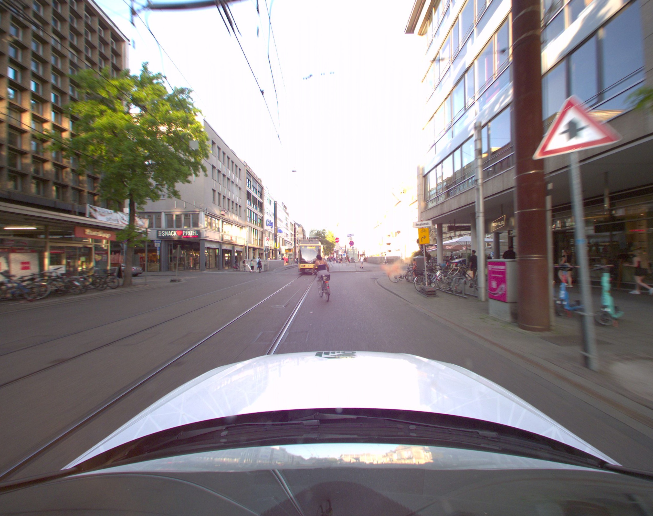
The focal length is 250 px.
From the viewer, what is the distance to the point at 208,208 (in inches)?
1252

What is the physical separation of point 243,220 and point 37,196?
31.8 meters

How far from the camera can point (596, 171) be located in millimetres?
7216

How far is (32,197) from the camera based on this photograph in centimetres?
1280

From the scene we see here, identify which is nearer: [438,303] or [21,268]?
[438,303]

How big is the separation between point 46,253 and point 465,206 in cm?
2259

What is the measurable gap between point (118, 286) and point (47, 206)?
5.20 metres

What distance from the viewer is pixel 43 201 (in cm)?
1315

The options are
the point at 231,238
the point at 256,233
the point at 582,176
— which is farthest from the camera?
the point at 256,233

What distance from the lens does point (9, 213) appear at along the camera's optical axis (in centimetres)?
1065

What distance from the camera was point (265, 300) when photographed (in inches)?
371

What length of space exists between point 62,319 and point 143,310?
173 cm

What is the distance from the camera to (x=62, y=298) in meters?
9.92

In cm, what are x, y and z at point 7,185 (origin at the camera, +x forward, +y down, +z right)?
(1179, -329, -1467)

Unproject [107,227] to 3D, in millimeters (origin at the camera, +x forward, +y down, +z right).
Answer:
(15449, -1846, -13324)

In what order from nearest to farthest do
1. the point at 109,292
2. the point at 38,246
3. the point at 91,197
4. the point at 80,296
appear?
the point at 80,296 < the point at 109,292 < the point at 38,246 < the point at 91,197

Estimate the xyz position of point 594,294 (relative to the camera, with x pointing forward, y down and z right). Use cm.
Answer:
(812, 122, 901)

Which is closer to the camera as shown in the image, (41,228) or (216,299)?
(216,299)

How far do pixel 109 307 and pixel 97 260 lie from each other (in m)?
12.2

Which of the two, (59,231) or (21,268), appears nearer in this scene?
(21,268)

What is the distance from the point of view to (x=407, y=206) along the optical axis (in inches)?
2863

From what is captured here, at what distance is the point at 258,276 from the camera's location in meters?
23.1

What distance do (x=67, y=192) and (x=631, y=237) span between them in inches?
1262
